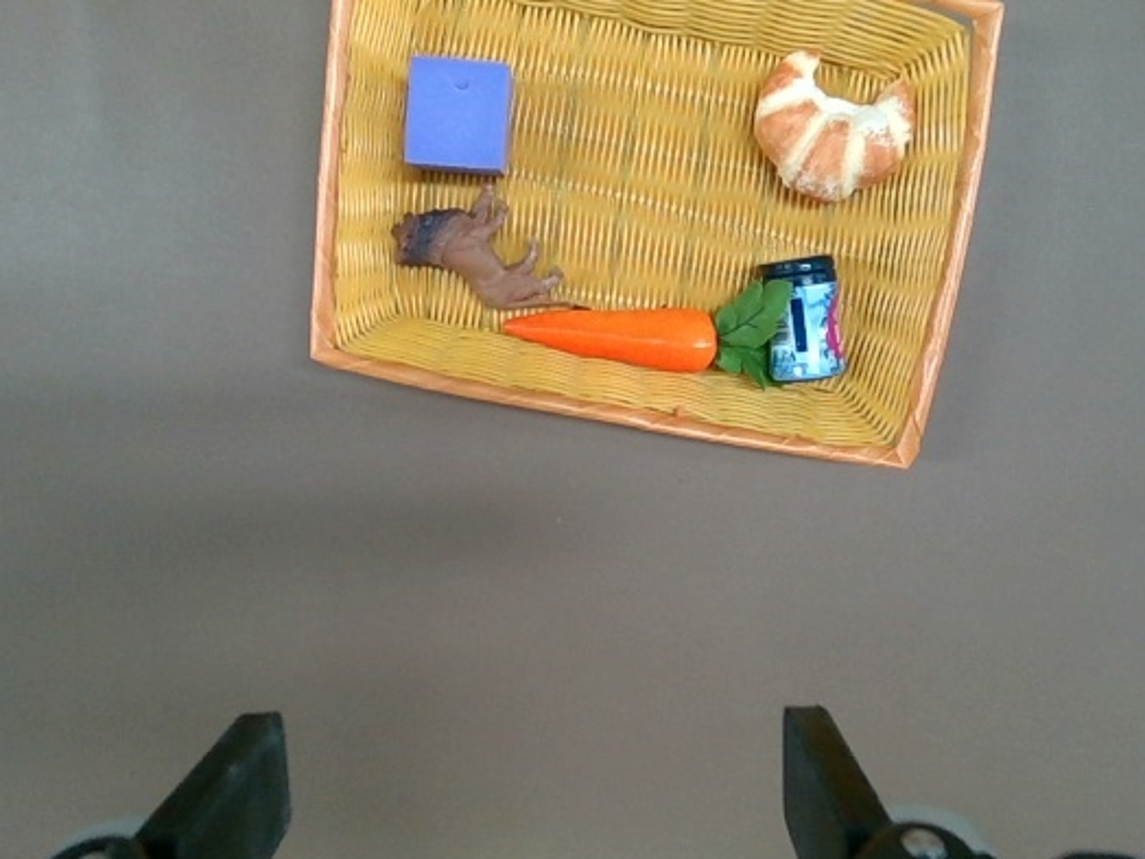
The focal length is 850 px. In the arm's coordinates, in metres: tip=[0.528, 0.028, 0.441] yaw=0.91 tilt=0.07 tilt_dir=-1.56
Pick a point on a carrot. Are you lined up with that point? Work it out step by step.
Carrot: at (667, 339)
Spot straight below the gripper: (602, 413)
Error right in the image ≈ 0.042 m
Error up in the image ≈ 0.044 m
Image right, in the arm's axes = (cos(yaw), sin(yaw)) = (cos(0.91), sin(0.91)) = (0.614, 0.790)
Image up, in the arm's axes = (-sin(yaw), cos(yaw)) = (-0.790, 0.614)
Move = error right × image right + error up × image up = 0.042 × (0.614, 0.790) + 0.044 × (-0.790, 0.614) = (-0.009, 0.060) m
Goal = tip + move = (0.528, 0.028) + (-0.009, 0.060) = (0.519, 0.088) m
Length of the move = √((-0.009)² + 0.060²) = 0.061 m
Lined up (within 0.02 m)? 0.061 ≥ 0.02, so no
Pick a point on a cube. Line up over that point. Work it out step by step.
Cube: at (459, 95)
Spot straight below the gripper: (602, 413)
Error right in the image ≈ -0.082 m
Error up in the image ≈ 0.193 m
Image right, in the arm's axes = (cos(yaw), sin(yaw)) = (cos(0.91), sin(0.91)) = (0.614, 0.790)
Image up, in the arm's axes = (-sin(yaw), cos(yaw)) = (-0.790, 0.614)
Move = error right × image right + error up × image up = -0.082 × (0.614, 0.790) + 0.193 × (-0.790, 0.614) = (-0.203, 0.054) m
Goal = tip + move = (0.528, 0.028) + (-0.203, 0.054) = (0.325, 0.082) m
Length of the move = √((-0.203)² + 0.054²) = 0.210 m
Lined up to begin with (within 0.02 m)? 0.210 ≥ 0.02, so no
